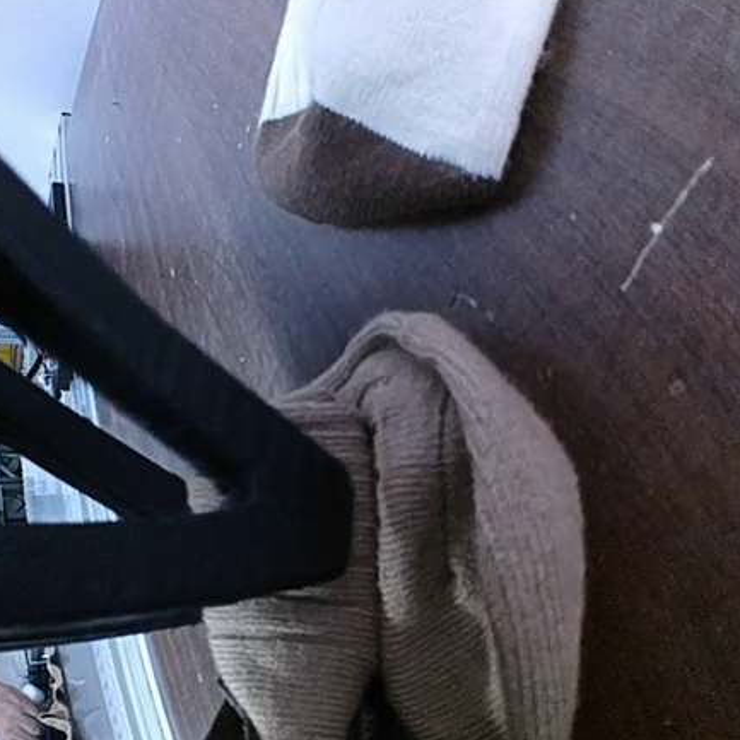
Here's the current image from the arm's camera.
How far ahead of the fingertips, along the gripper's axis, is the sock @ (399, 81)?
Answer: 1.1 in
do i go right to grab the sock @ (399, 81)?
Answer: yes
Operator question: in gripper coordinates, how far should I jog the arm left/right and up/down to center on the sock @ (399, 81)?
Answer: right by 0.5 in / up by 3.8 in
